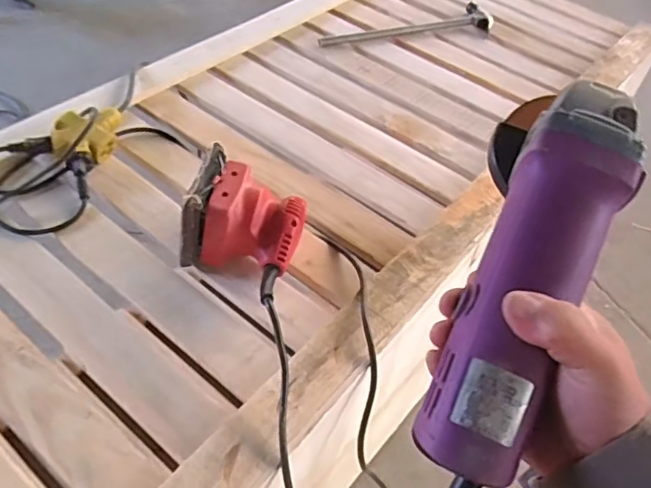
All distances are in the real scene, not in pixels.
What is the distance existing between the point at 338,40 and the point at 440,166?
1.241 ft

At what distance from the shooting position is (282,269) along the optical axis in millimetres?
622

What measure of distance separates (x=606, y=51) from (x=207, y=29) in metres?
1.465

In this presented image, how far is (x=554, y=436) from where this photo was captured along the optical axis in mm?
301

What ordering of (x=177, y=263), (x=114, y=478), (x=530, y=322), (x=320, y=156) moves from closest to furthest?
(x=530, y=322)
(x=114, y=478)
(x=177, y=263)
(x=320, y=156)

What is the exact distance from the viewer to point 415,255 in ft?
2.261

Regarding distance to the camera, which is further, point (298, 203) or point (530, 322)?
point (298, 203)

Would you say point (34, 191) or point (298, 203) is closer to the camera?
point (298, 203)

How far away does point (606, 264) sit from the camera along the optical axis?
141.5 centimetres

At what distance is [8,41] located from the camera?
1.934 metres

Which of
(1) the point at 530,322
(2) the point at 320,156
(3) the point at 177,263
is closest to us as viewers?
(1) the point at 530,322

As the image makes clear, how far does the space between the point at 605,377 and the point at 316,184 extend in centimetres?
55.3

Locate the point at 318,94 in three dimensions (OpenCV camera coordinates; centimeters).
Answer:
(-1.2, -25.0, 94.3)

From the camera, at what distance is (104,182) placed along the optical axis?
2.478ft

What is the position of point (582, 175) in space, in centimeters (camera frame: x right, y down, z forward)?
(14.9, -4.0, 32.2)

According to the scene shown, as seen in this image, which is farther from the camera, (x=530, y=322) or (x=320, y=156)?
(x=320, y=156)

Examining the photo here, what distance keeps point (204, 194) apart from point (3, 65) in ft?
5.400

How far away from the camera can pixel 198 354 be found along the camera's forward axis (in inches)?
24.02

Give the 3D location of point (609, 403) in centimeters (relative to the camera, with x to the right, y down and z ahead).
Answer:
(14.5, 8.1, 28.3)

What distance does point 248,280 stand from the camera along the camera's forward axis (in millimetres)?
672

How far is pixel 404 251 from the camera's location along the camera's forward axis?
0.696m

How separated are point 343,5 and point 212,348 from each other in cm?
82.4

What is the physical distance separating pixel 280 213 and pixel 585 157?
37.6cm
